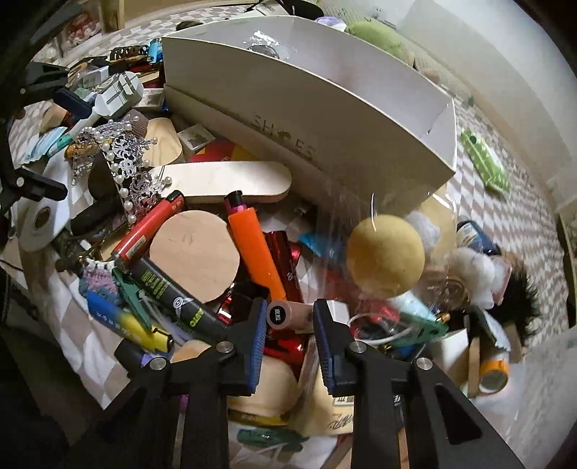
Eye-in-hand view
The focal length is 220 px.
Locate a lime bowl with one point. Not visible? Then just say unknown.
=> unknown
I'm checking: pixel (x=190, y=237) further than 2 inches from the camera?
=> Yes
Does the photo show a small tan tube?
=> Yes
How far away from the viewer does the round wooden disc at (x=194, y=252) sit? No need to be exact. Say it as you would aloud. Not visible? Then just say unknown.
=> Five inches
Can you tell if pixel (x=255, y=70) is more than 7 inches away from the camera?
=> No
